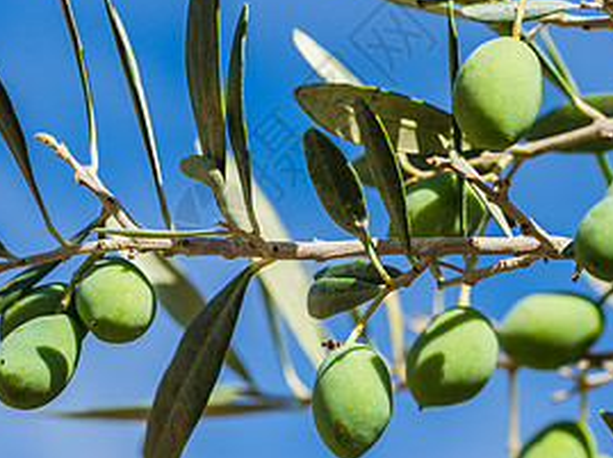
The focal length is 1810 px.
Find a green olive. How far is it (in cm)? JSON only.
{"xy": [497, 92], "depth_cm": 32.5}
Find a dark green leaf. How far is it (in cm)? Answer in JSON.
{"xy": [206, 46], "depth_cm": 34.7}
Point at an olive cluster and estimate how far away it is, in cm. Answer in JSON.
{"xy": [64, 329], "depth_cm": 33.6}
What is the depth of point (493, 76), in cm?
32.5
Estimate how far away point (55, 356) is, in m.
0.330
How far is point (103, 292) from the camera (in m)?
0.339
